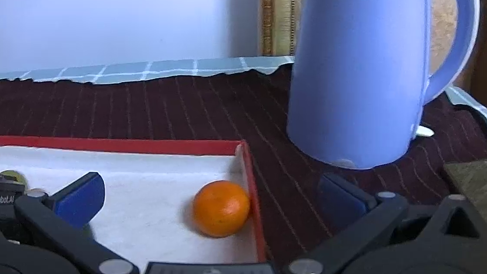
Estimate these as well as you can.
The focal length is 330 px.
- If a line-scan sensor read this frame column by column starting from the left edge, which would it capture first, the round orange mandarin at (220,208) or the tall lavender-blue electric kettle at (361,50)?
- The round orange mandarin.
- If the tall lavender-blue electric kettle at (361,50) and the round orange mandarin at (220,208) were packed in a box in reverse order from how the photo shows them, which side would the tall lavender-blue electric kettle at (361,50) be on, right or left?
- Left.
